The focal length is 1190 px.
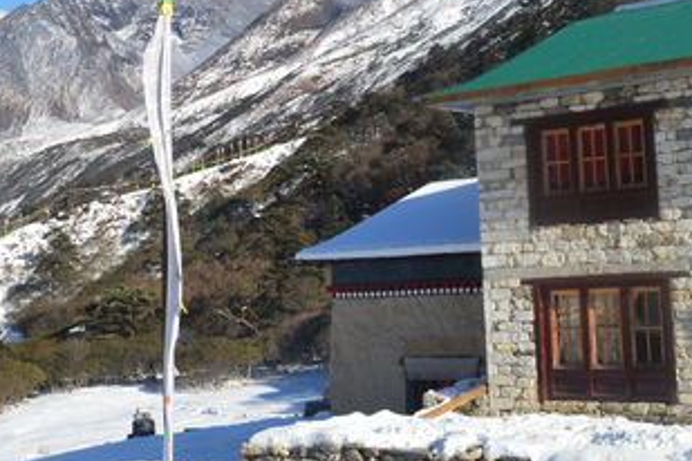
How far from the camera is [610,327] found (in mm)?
17222

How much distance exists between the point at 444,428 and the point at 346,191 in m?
35.2

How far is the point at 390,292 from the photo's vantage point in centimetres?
2139

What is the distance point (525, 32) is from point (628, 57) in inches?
1814

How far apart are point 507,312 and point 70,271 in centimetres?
3896

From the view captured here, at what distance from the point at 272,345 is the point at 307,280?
326 centimetres

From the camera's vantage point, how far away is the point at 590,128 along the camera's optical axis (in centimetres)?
1741

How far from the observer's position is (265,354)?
37163 mm

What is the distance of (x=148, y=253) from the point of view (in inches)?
2150

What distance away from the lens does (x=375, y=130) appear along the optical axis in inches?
2354

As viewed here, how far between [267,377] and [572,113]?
19.7 meters

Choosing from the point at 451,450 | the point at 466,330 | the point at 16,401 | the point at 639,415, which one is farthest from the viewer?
the point at 16,401

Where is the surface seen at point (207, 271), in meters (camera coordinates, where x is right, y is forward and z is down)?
(-4.99, 42.75, 1.50)

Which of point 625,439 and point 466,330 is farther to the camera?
point 466,330

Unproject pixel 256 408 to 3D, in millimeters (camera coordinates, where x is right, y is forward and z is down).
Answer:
(-2148, 28544, 4233)

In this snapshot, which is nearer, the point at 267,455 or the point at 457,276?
the point at 267,455

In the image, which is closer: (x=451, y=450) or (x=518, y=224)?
(x=451, y=450)

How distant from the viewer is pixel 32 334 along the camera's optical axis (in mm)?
44016

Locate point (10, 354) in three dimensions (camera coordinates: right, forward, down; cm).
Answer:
(-1096, 3811, 411)

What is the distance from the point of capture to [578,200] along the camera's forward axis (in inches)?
684

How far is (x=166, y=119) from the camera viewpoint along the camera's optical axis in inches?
673

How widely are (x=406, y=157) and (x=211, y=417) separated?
22.0m

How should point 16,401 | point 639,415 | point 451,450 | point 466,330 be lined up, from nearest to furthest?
point 451,450, point 639,415, point 466,330, point 16,401
